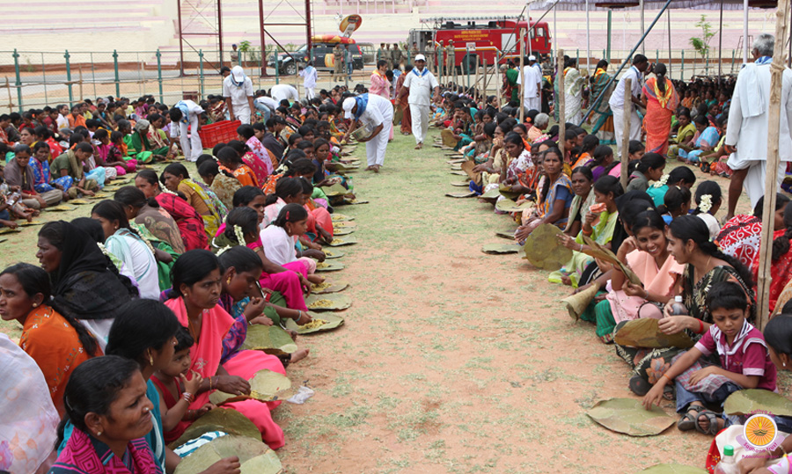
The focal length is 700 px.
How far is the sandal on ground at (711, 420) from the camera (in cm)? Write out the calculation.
Edges: (707, 409), (707, 434)
True size ≈ 11.5 cm
Apparent size = 434 − 409 = 25 px
Depth = focal length × true size / apparent size = 700 × 11.5 / 25 = 322.0 cm
